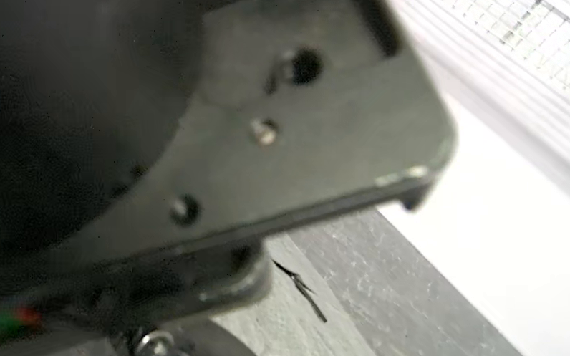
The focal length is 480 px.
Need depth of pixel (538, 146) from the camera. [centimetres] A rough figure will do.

66

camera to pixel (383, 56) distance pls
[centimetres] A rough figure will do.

7

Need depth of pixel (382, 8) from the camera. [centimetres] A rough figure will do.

7

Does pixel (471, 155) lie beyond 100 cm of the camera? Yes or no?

No.

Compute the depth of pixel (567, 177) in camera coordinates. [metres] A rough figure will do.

0.65

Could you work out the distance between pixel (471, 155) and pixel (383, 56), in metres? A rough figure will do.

0.65

